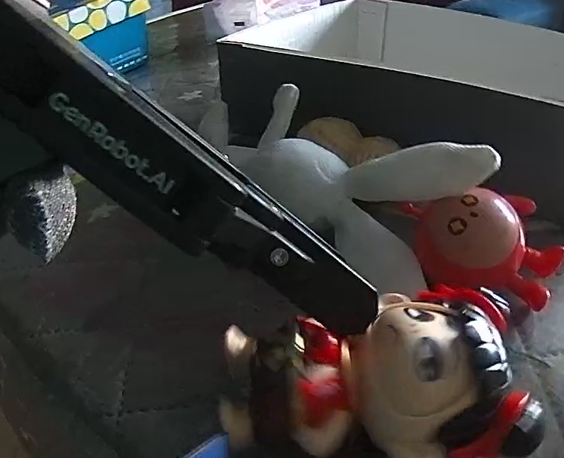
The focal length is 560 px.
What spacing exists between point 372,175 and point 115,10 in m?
0.415

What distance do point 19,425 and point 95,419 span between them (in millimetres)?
39

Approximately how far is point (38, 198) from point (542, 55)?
16.20 inches

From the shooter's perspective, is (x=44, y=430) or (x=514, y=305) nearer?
(x=44, y=430)

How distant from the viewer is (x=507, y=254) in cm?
22.4

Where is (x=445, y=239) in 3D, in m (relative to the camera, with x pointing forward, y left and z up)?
(0.230, -0.068, -0.004)

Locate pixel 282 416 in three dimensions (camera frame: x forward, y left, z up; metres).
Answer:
(0.169, 0.001, -0.058)

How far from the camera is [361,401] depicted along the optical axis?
0.165 m

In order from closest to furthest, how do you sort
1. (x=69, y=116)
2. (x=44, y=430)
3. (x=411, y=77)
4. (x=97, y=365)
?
(x=69, y=116) < (x=44, y=430) < (x=97, y=365) < (x=411, y=77)

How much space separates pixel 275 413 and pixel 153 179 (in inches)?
3.33

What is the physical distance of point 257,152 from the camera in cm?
30.2

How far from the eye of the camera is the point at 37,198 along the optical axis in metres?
0.157

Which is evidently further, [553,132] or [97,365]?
[553,132]

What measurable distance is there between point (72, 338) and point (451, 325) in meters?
0.183

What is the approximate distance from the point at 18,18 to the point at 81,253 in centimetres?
21.8

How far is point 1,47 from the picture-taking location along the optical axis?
0.373 feet

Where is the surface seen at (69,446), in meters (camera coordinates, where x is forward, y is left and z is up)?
(0.206, 0.091, -0.084)

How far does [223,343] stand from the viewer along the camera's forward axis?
24.5 cm

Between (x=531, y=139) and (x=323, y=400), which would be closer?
(x=323, y=400)

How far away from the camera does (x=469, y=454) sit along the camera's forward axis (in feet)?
0.501

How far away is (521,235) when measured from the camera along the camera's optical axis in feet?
0.749

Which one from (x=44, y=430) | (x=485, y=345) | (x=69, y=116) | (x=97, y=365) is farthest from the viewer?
(x=97, y=365)

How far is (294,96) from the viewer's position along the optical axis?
1.051 feet
